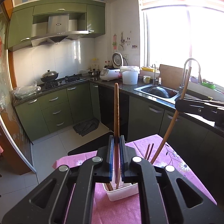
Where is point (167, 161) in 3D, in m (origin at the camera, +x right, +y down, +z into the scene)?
(0.258, 0.235, 0.410)

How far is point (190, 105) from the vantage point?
10.9 cm

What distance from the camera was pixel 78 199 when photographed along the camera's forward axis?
0.134 feet

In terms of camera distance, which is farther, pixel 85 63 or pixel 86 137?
pixel 85 63

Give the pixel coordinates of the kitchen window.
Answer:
(191, 43)

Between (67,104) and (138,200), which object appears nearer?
(138,200)

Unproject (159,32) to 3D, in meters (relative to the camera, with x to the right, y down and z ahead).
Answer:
(0.661, -1.146, 1.081)

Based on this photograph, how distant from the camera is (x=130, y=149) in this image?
0.094 metres

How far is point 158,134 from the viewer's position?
0.902 m

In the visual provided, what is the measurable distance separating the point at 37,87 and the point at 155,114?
1616 mm

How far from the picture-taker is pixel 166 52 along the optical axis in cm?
114.7

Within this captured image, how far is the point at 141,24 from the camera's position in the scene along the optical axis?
1.124 meters

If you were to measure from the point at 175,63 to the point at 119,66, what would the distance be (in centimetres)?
82.7

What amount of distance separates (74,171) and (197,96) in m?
1.288

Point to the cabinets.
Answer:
[20,29]

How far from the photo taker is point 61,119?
1.608 meters

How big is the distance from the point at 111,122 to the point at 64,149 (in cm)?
82.6

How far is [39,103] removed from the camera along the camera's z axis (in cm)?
127.6
